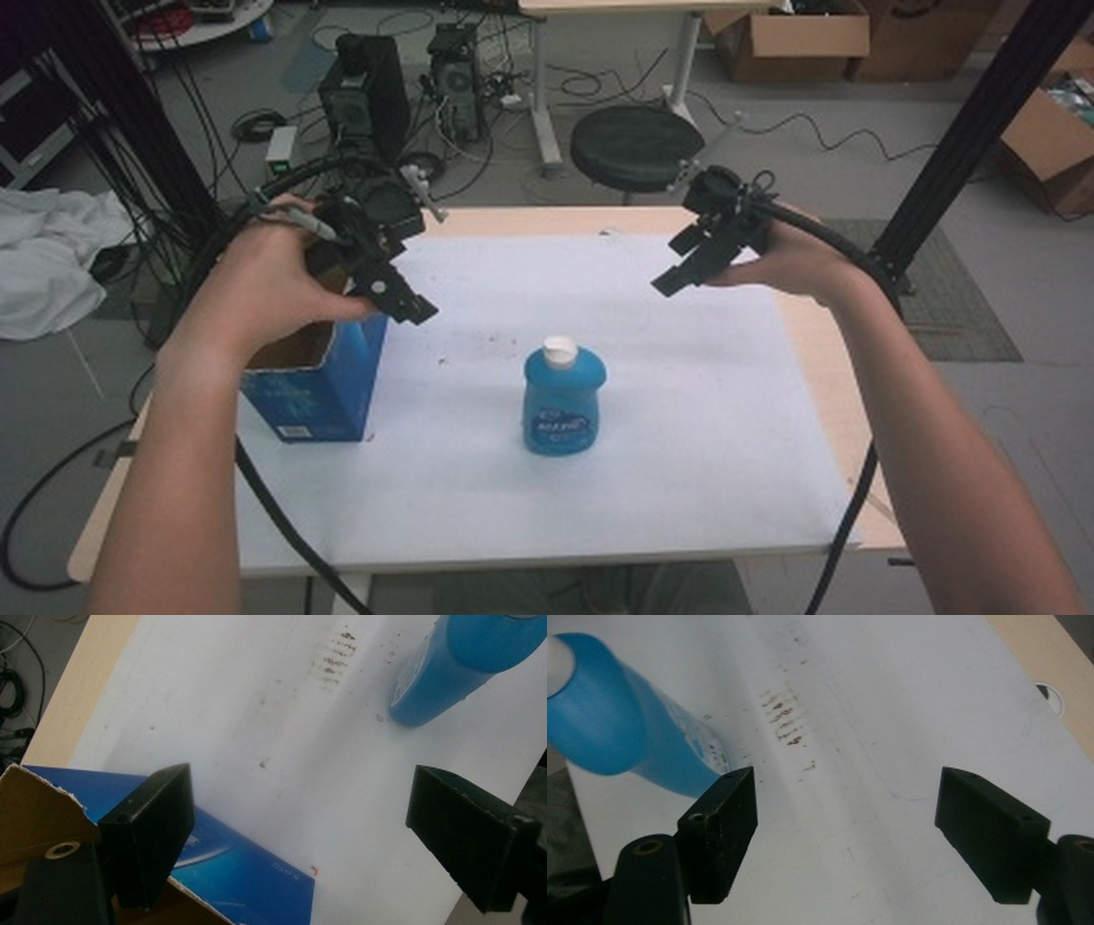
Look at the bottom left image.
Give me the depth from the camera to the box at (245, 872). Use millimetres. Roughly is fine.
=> 247
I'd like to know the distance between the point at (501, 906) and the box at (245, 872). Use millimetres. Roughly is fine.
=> 205
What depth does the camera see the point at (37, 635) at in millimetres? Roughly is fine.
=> 1199
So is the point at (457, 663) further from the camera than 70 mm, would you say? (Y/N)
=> Y
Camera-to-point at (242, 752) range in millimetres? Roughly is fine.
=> 343
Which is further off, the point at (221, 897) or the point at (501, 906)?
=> point at (221, 897)
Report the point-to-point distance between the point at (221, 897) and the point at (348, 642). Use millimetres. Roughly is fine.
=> 298
